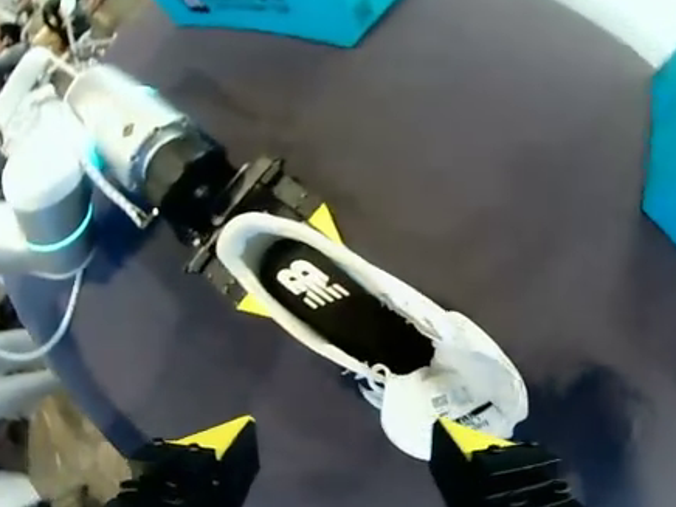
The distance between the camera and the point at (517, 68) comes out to 0.32 meters.
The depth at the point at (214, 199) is 0.26 meters.
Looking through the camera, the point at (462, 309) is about 0.29 meters away.
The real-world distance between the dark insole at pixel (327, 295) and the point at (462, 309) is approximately 0.13 meters.
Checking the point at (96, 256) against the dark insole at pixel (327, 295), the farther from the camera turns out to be the point at (96, 256).
